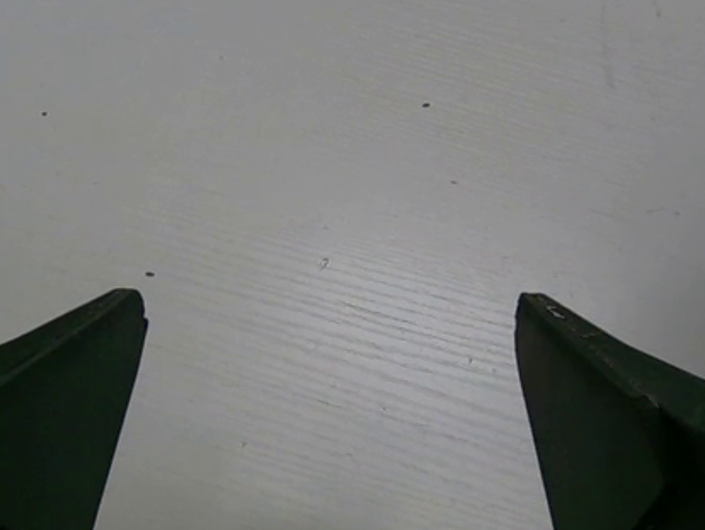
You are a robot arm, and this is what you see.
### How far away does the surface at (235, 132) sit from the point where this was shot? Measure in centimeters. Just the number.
31.9

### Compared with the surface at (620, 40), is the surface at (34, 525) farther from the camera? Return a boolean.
false

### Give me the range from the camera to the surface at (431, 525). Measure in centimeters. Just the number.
26.4

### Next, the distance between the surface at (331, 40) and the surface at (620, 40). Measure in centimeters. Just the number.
16.0

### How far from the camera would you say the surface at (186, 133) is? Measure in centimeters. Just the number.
31.6

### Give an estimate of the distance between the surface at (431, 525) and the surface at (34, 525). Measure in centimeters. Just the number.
18.9

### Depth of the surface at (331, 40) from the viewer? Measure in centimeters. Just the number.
34.4

